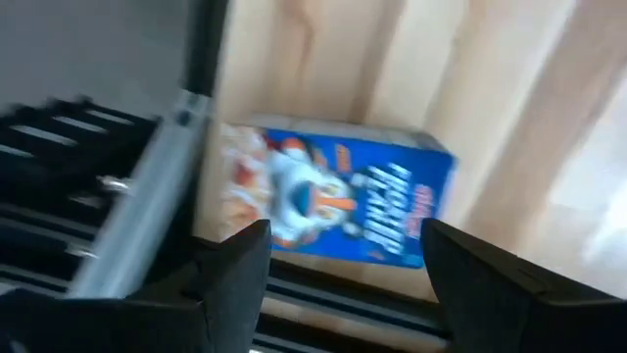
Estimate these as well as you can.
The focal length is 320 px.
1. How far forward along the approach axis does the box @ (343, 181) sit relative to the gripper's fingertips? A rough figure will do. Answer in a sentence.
To be level with the box @ (343, 181), the gripper must still advance 2 inches.
